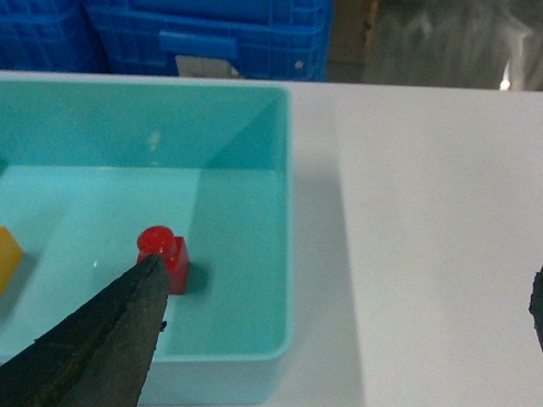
How far off is the red block from the hand's fingertips, in inches? Return JSON.
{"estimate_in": 9.5}

Distance of the light turquoise smooth-walled plastic box from the lens, in inches? Return JSON.
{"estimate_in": 17.0}

Lateral offset direction of the light turquoise smooth-walled plastic box relative to the TCP: left or right? Return JSON.
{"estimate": "left"}

